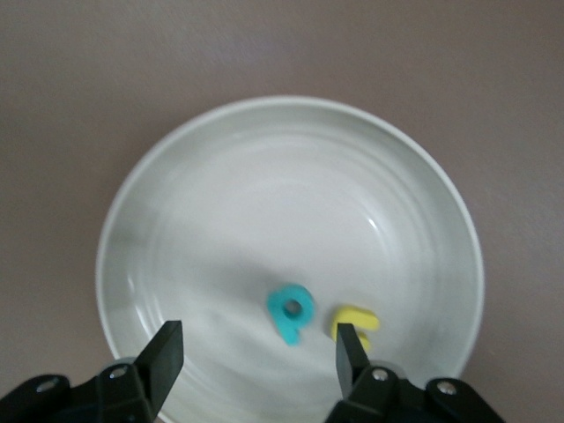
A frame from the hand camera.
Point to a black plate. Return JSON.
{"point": null}

